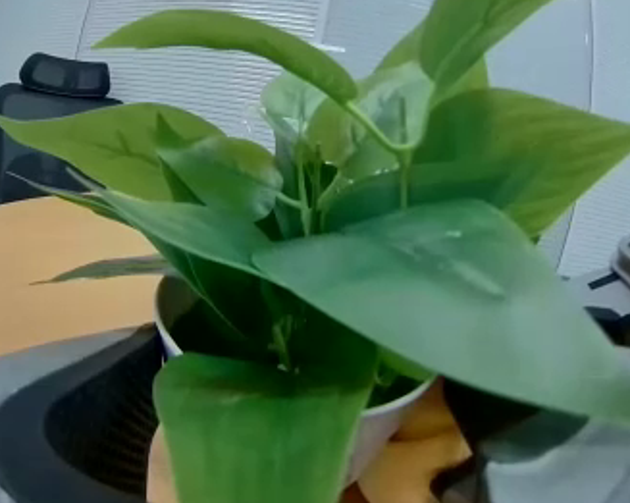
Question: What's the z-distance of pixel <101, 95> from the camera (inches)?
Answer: 34.0

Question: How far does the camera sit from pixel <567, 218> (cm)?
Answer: 94.8

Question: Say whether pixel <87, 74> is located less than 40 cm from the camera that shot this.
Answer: no

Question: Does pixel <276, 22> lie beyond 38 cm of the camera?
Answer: yes

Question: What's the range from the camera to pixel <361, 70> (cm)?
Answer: 86.3

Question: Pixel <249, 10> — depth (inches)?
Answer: 32.2

